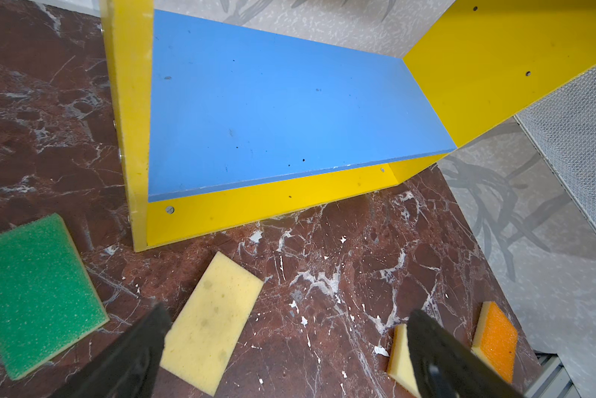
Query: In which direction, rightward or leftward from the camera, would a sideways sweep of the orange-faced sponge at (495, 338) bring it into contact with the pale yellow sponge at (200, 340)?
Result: Leftward
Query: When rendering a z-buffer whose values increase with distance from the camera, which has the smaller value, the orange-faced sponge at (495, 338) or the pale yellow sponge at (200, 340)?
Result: The pale yellow sponge
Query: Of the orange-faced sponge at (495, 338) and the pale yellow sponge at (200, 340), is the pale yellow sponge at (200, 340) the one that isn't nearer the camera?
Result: No
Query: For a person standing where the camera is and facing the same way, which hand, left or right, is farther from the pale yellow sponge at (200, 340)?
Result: Right
